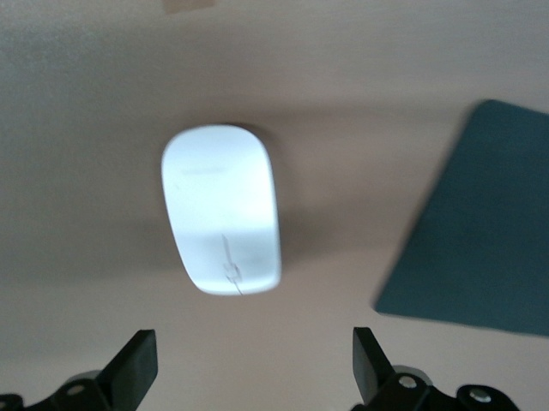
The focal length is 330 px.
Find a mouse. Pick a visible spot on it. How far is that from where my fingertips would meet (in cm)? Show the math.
Where the fingertips would meet: pixel (256, 334), depth ~ 16.4 cm
Mouse: pixel (221, 209), depth ~ 19.4 cm
Forward = object depth - fingertip depth = 19.4 - 16.4 = 3.0 cm
Right of the fingertips ~ -2.2 cm
Down from the fingertips ~ -6.2 cm
Straight-line distance = sqrt(forward**2 + right**2 + down**2) = sqrt(3.0**2 + (-2.2)**2 + (-6.2)**2) = 7.2 cm
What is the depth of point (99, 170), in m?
0.193
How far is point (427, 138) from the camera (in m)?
0.193
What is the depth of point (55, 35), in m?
0.159
